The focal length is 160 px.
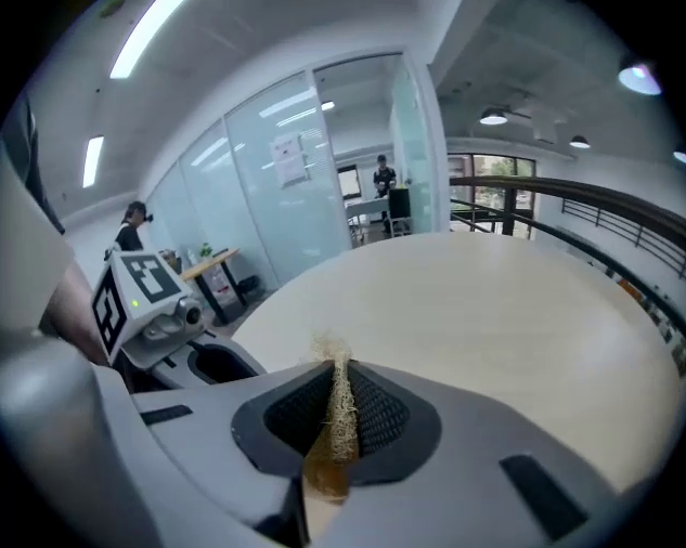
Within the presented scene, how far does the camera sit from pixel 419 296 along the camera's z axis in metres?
0.302

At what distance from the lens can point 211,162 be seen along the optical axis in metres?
1.377

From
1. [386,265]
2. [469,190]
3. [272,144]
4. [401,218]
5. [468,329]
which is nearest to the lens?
[468,329]

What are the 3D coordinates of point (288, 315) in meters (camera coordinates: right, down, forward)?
(-0.123, 0.094, 0.352)

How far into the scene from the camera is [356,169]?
3.692m

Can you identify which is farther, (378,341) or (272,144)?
(272,144)

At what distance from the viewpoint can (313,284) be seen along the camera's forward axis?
46.6cm

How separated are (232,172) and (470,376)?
2.251 metres

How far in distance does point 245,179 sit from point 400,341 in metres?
2.019

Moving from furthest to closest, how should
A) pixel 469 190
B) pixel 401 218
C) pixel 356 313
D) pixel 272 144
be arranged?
1. pixel 469 190
2. pixel 401 218
3. pixel 272 144
4. pixel 356 313

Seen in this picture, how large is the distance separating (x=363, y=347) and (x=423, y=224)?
1931mm

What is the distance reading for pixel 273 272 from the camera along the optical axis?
6.567 ft

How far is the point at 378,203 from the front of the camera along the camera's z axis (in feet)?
8.928

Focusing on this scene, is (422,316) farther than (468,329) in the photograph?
Yes

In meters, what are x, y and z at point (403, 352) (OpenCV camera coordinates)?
(0.084, 0.108, 0.204)

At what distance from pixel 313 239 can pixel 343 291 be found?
1423 mm

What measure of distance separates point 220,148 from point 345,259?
204.7cm

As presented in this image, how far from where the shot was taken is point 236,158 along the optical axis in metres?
1.353

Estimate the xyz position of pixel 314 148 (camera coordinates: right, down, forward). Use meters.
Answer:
(-0.256, -1.144, 1.270)

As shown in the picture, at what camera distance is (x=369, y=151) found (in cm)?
314.7

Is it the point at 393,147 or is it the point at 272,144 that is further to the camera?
the point at 393,147

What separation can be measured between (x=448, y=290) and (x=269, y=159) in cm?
183.3

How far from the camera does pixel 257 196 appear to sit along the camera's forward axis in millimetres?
1548
